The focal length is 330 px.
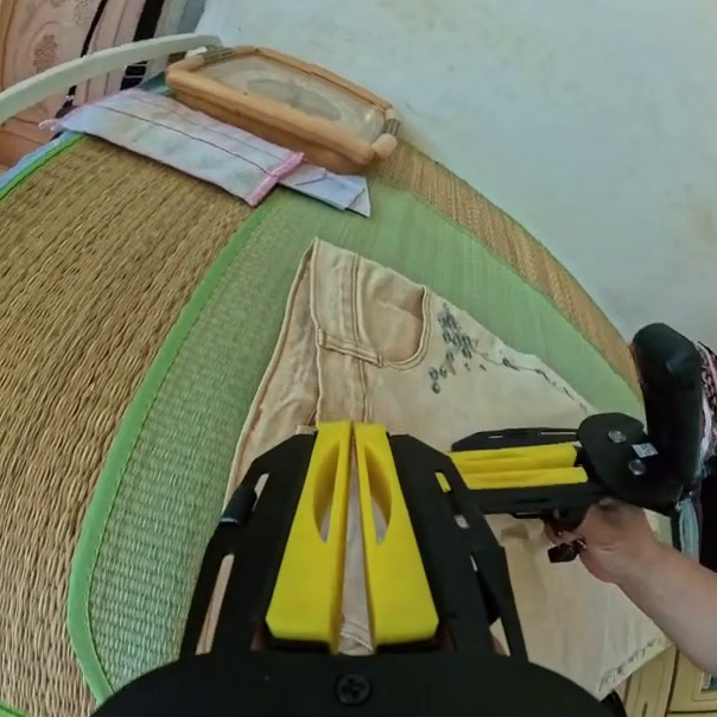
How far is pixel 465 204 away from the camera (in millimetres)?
699

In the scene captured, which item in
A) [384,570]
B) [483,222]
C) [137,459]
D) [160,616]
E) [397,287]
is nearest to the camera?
[384,570]

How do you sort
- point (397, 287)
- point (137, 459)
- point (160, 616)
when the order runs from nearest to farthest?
point (160, 616) < point (137, 459) < point (397, 287)

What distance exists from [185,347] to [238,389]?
0.179 feet

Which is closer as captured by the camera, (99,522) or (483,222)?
(99,522)

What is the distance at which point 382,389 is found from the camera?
295 mm

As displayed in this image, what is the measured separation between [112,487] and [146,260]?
0.200m

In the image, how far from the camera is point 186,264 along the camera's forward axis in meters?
0.284

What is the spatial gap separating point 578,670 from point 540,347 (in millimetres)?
513

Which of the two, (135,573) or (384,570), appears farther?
(135,573)

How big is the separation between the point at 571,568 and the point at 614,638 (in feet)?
0.650

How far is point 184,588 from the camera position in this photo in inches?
5.94

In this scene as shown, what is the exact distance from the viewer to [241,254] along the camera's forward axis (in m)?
0.317

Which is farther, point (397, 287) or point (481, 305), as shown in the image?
point (481, 305)

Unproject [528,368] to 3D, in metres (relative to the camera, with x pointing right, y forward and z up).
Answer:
(0.256, 0.469, -0.006)

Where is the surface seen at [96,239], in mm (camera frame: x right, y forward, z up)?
(-238, 250, 126)

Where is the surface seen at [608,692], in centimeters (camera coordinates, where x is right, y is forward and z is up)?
(37.7, 22.4, -44.7)

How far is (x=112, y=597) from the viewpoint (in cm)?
12.8

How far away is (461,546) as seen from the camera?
0.228ft

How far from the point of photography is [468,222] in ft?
2.129

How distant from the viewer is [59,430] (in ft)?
0.545

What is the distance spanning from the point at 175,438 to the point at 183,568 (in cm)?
8.6
